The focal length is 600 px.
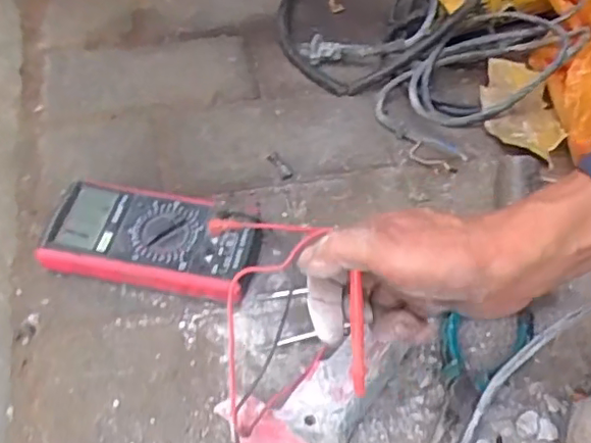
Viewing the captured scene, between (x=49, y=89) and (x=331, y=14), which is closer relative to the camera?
(x=49, y=89)

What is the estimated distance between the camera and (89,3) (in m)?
0.803

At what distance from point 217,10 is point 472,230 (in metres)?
0.624

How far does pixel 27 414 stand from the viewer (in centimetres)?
45.8

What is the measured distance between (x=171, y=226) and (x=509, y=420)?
31.9cm

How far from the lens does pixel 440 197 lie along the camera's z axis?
594 millimetres

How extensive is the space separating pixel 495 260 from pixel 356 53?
1.494ft

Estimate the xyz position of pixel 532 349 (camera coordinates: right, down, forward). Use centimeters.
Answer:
(17.8, 9.6, 45.1)

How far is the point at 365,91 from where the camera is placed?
691 mm

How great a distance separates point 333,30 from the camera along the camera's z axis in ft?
2.572

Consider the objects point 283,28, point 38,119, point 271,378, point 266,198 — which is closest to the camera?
point 271,378

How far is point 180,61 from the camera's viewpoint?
72.5cm

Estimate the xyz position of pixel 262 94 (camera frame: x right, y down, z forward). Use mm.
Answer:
(-38, -146, 690)

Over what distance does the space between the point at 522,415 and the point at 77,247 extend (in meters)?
0.390

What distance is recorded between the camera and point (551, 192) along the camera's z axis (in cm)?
31.0

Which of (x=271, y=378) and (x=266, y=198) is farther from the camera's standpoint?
(x=266, y=198)

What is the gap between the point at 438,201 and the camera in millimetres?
591

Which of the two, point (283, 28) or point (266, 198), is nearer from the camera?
point (266, 198)

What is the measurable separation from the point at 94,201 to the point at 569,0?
0.593 m

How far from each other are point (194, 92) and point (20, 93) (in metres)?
0.203

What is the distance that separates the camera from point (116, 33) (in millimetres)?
756

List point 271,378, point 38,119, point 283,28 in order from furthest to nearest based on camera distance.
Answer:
point 283,28 > point 38,119 > point 271,378

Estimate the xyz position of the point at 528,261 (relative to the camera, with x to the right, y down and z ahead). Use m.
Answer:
(0.119, 0.021, 0.308)
